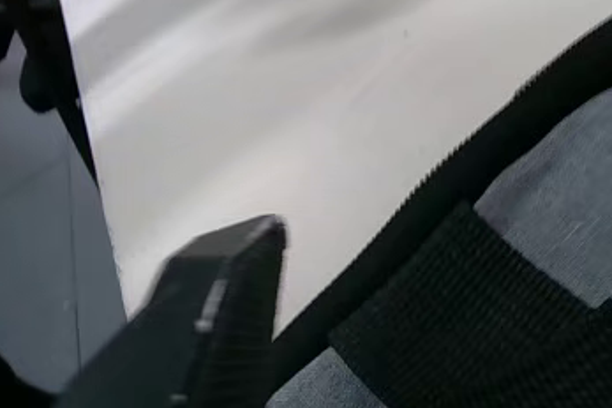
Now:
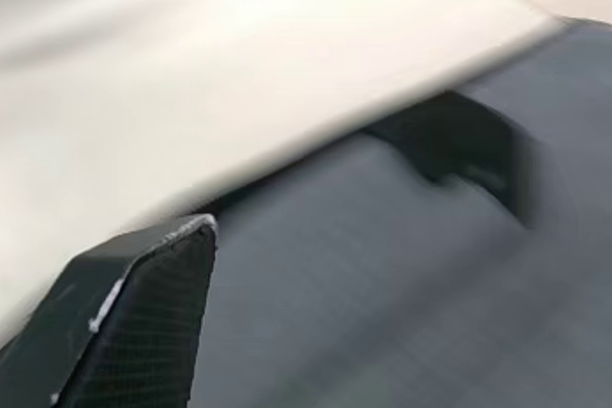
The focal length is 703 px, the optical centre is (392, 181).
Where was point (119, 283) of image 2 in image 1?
on the gripper
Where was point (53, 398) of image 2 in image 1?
on the gripper
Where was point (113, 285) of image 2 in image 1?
on the gripper
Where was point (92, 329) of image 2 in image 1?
on the gripper
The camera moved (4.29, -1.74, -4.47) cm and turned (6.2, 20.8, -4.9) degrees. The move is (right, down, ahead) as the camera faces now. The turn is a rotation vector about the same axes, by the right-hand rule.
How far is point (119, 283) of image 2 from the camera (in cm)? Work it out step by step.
Match in image 1: it moves with the camera, so can't triangulate
Estimated depth ≈ 6.8 cm
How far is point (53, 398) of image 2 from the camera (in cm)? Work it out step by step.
Match in image 1: it moves with the camera, so can't triangulate
Estimated depth ≈ 5.7 cm
